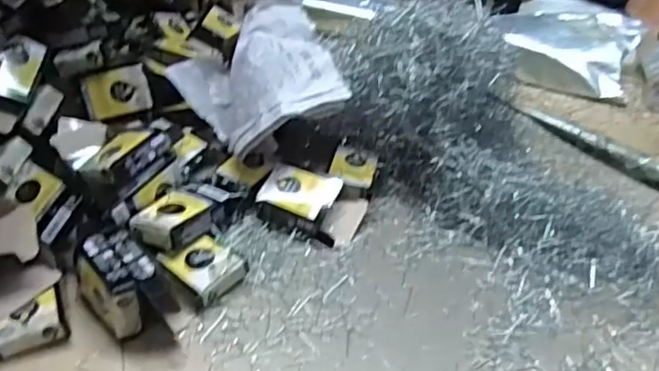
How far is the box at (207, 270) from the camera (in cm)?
51.7
